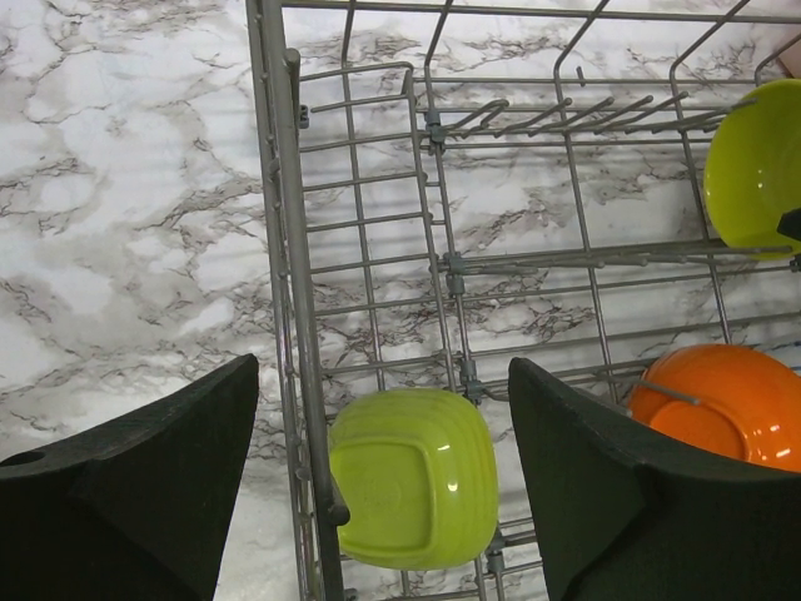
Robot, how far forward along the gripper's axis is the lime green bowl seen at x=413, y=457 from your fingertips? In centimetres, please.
1.9 cm.
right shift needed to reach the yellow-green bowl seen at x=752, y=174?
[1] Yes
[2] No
[1] Yes
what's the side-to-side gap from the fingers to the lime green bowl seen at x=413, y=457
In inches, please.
Right 0.4 in.
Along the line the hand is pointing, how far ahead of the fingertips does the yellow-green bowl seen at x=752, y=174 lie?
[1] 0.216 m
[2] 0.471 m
[1] 0.216 m
